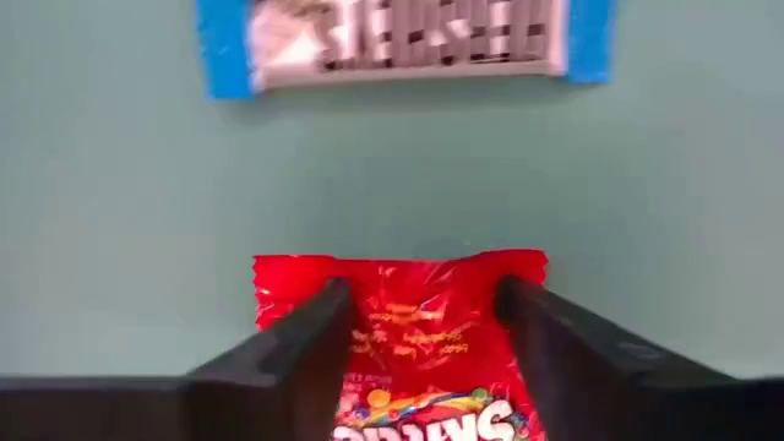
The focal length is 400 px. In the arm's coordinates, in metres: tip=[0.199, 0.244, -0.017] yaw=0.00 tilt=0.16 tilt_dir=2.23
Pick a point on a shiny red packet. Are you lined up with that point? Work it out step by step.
Shiny red packet: at (404, 331)
Going straight down, the gripper lands at: (432, 293)
Gap right in the image ≈ -0.006 m
Gap up in the image ≈ -0.001 m
Image right, in the arm's axes = (cos(yaw), sin(yaw)) = (cos(0.00), sin(0.00)) = (1.000, 0.000)
Image up, in the arm's axes = (-sin(yaw), cos(yaw)) = (0.000, 1.000)
Move = gap right × image right + gap up × image up = -0.006 × (1.000, 0.000) + (-0.001) × (0.000, 1.000) = (-0.006, -0.001) m
New position = tip + move = (0.199, 0.244) + (-0.006, -0.001) = (0.193, 0.243) m
Distance to move = √((-0.006)² + (-0.001)²) = 0.006 m
Lined up (within 0.02 m)? 0.006 < 0.02, so yes
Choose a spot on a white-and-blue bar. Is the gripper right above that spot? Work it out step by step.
White-and-blue bar: at (392, 43)
Going straight down, the gripper lands at: (432, 293)
Gap right in the image ≈ -0.009 m
Gap up in the image ≈ 0.062 m
Image right, in the arm's axes = (cos(yaw), sin(yaw)) = (cos(0.00), sin(0.00)) = (1.000, 0.000)
Image up, in the arm's axes = (-sin(yaw), cos(yaw)) = (0.000, 1.000)
Move = gap right × image right + gap up × image up = -0.009 × (1.000, 0.000) + 0.062 × (0.000, 1.000) = (-0.009, 0.062) m
New position = tip + move = (0.199, 0.244) + (-0.009, 0.062) = (0.190, 0.306) m
Distance to move = √((-0.009)² + 0.062²) = 0.063 m
Lined up (within 0.02 m)? 0.063 ≥ 0.02, so no
